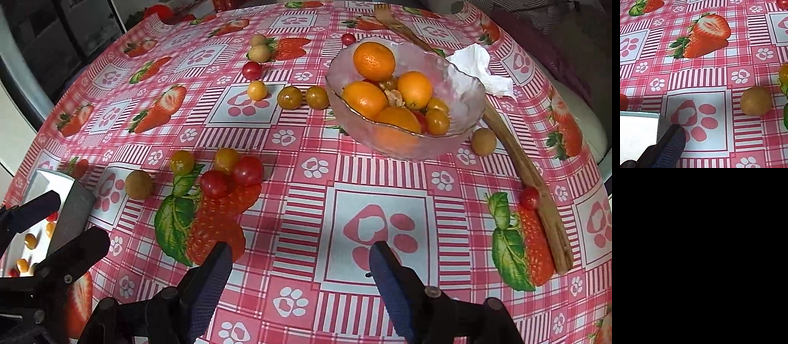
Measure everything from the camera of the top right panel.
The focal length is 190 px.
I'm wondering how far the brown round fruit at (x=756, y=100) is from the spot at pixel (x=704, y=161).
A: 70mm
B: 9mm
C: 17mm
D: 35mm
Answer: A
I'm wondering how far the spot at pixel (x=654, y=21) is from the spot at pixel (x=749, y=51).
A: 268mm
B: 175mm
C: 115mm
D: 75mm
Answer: B
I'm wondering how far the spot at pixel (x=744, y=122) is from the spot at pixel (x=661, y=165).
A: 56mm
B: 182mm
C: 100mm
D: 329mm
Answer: C
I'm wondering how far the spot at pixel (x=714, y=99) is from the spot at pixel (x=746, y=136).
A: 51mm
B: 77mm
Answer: A
